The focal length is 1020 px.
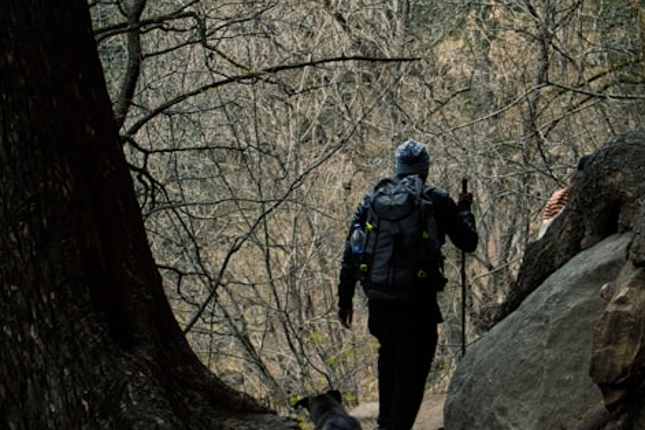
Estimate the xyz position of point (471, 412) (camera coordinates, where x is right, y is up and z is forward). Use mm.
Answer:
(921, -1219, 6245)

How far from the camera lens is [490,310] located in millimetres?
8774

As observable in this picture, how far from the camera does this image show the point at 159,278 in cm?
452

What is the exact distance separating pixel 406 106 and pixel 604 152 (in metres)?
10.00

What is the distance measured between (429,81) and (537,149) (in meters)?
3.36

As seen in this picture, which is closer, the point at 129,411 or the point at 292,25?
the point at 129,411

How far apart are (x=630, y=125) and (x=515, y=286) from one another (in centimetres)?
750

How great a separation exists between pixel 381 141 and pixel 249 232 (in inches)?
272

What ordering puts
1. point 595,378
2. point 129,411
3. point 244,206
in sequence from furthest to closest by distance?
1. point 244,206
2. point 595,378
3. point 129,411

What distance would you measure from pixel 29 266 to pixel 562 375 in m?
3.12

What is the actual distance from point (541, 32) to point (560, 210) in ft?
19.3

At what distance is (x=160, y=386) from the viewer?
414cm

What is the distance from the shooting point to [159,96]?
14910mm

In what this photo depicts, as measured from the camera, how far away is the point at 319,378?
15138 mm

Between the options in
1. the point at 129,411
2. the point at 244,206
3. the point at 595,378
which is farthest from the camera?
the point at 244,206

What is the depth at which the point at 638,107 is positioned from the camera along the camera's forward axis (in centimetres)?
1375

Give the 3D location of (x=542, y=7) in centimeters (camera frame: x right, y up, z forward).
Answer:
(296, 279, 1363)

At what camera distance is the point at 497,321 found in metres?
7.46

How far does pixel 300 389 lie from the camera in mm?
14202

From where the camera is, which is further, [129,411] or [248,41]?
[248,41]

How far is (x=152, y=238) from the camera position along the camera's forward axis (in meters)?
13.9

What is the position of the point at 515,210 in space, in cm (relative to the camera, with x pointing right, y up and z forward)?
(280, 7, 1468)
